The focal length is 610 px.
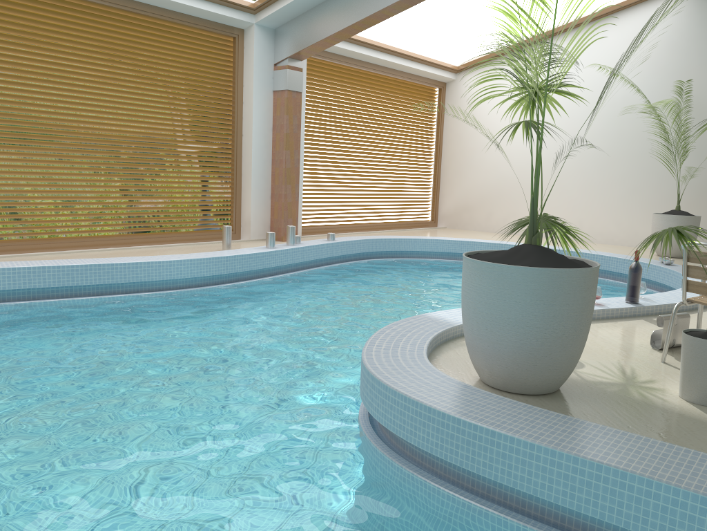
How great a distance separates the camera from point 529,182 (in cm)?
1173

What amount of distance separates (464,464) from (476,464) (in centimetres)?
6

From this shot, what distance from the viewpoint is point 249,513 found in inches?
91.0

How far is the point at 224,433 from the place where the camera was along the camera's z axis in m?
3.01

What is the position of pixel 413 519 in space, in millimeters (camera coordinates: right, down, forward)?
(226, 960, 2317)

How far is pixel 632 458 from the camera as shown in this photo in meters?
2.15

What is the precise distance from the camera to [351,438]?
301 cm

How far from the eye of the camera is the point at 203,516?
2.27m

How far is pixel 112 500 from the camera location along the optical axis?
7.74 feet

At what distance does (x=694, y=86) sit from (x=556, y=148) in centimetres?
239

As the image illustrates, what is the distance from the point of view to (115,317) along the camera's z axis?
5.22 metres

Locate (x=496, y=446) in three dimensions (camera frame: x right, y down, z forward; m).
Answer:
(0.55, 0.69, 2.35)

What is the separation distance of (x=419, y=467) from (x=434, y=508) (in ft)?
1.12

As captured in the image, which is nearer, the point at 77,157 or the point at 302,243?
the point at 77,157

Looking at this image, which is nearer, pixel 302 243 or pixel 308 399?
pixel 308 399

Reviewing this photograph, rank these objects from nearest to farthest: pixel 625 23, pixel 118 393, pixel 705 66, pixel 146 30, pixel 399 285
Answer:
pixel 118 393, pixel 399 285, pixel 146 30, pixel 705 66, pixel 625 23

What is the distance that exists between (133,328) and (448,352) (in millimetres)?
2624

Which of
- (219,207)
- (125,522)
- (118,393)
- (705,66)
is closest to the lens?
(125,522)

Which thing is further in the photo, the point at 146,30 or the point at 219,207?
the point at 219,207

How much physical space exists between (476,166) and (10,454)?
1093 centimetres

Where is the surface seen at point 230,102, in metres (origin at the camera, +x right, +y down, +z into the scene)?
(-1.81, -2.39, 9.01)

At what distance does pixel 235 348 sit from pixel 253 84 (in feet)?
17.4

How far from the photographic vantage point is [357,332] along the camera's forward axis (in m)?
5.06
